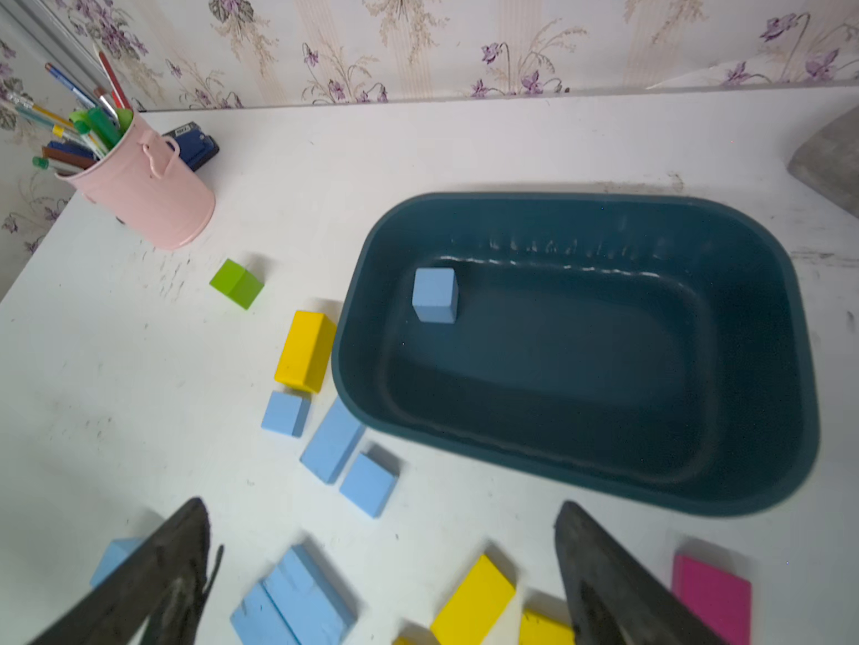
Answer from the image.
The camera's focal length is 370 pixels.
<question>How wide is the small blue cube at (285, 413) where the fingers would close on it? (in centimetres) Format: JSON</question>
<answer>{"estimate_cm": 3.4}</answer>
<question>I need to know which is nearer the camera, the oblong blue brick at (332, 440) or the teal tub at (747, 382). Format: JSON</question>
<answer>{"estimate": "teal tub"}</answer>
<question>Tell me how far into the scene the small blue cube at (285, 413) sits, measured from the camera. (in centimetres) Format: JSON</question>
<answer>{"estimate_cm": 30.0}</answer>
